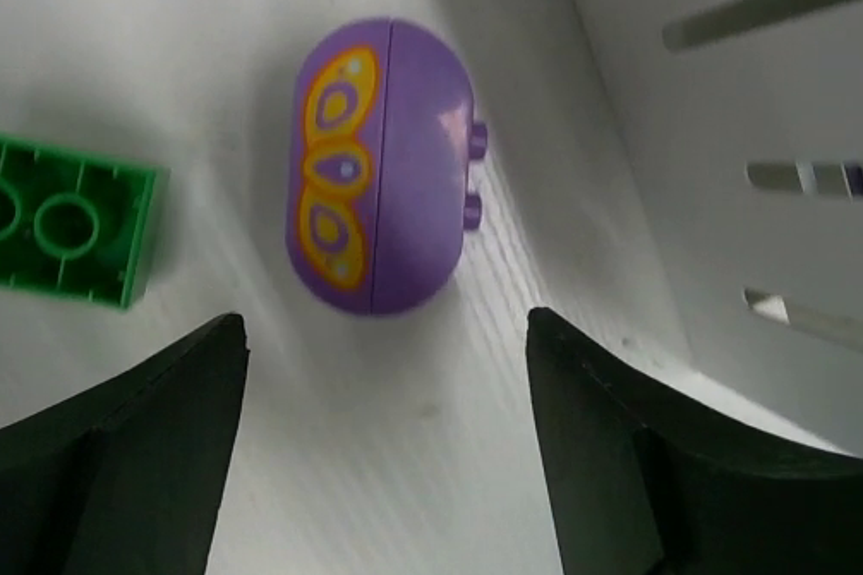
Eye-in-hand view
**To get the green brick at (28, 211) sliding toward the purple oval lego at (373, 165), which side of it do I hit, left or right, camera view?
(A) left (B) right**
A

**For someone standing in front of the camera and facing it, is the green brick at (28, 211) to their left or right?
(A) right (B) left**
A

